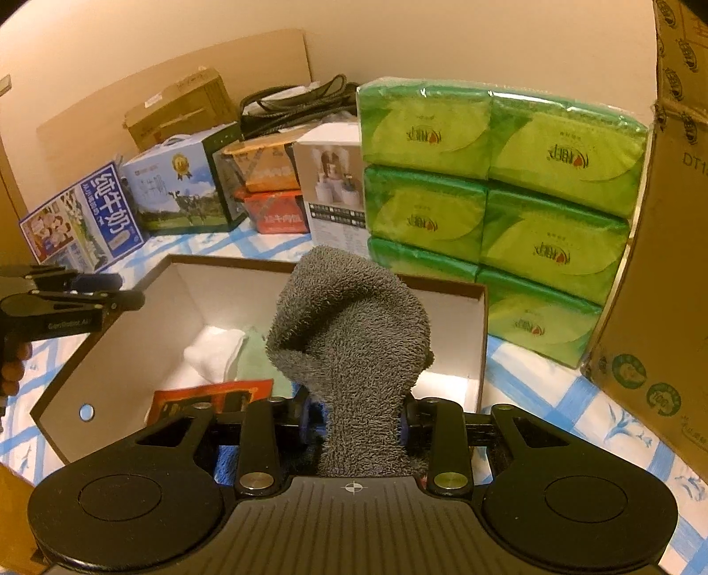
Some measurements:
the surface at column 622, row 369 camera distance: 23.2 cm
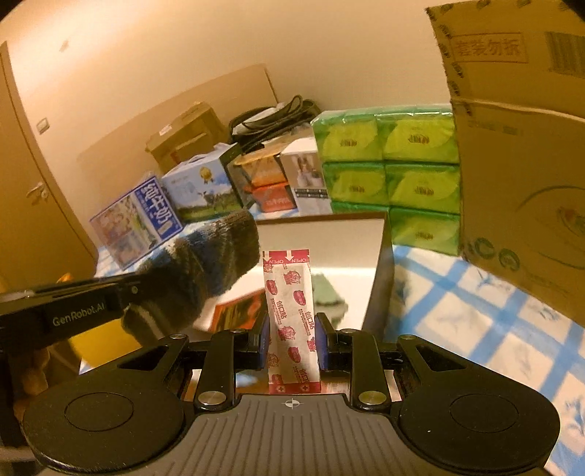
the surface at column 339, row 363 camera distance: 9.3 cm
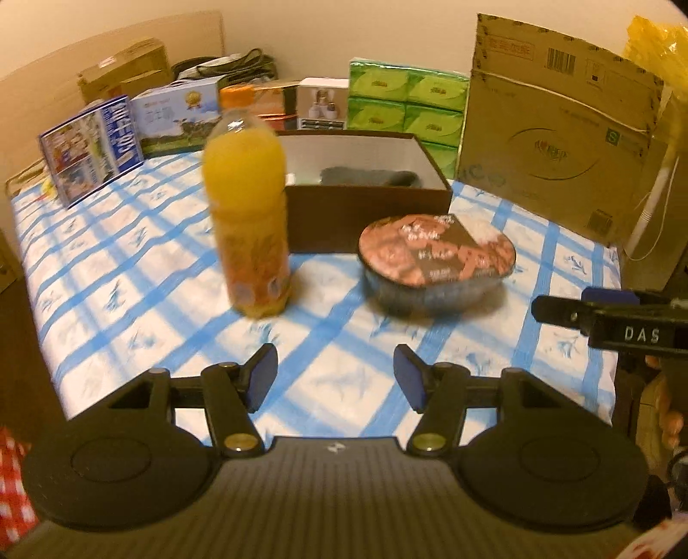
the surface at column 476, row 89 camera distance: 54.2 cm
